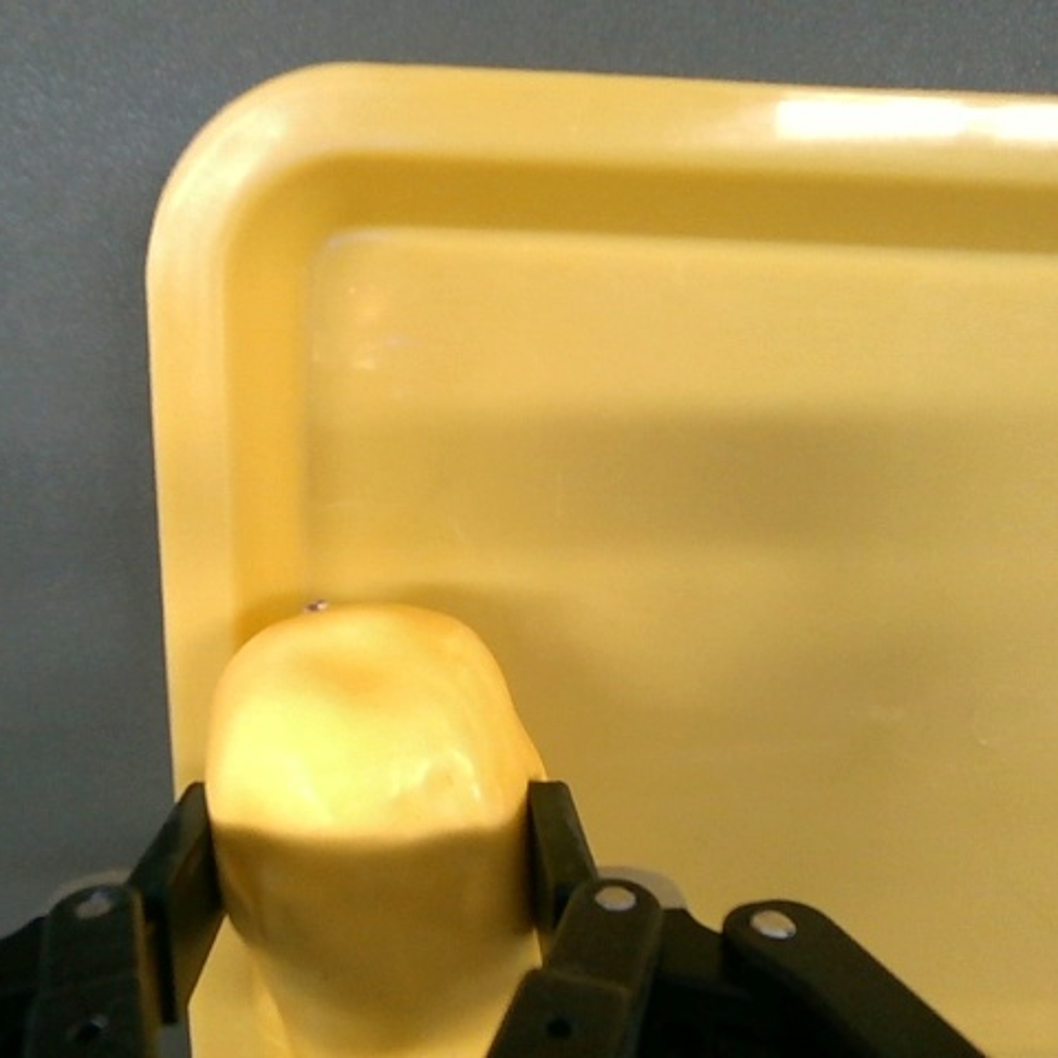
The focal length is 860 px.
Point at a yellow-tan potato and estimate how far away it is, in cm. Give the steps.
Position in the image: (364, 737)
Opposite edges: (212, 830), (525, 830)
Apparent span = 525 − 212 = 313 px
Physical span ≈ 5.2 cm
Distance = focal length × physical span / apparent span = 860 × 5.2 / 313 = 14.3 cm
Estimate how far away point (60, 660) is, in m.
0.200
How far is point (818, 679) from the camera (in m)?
0.204
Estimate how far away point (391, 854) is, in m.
0.132
